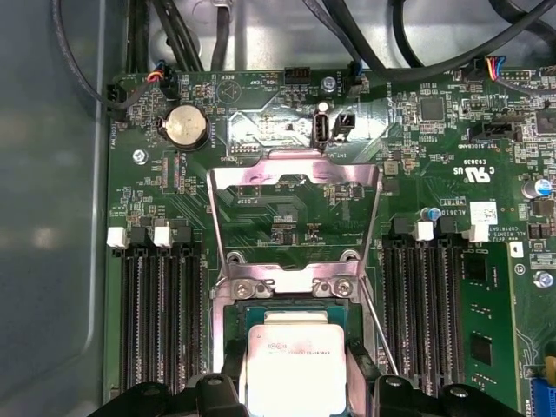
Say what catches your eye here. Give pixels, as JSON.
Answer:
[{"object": "cpu cover", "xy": [271, 173]}]

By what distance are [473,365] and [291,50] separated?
7.08 inches

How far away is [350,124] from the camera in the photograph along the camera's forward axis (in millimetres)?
167

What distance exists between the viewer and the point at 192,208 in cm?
16.9

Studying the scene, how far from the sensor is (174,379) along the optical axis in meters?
0.160

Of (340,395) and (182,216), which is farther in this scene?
(182,216)

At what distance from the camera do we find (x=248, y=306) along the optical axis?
0.516 feet

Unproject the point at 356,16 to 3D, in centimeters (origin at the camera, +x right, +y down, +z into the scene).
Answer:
(4.5, -11.0, 19.2)

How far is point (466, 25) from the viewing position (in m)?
0.190

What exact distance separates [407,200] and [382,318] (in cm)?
5.8

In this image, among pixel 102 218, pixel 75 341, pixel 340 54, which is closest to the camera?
pixel 75 341

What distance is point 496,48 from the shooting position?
6.47 inches

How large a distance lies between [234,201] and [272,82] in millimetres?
63

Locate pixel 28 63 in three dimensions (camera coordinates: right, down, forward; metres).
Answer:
(-0.088, -0.052, 0.120)

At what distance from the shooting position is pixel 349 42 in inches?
5.45

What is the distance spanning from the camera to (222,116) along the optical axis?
0.568 ft

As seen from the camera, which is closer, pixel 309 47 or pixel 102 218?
pixel 102 218

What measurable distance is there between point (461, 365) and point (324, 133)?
0.123 metres
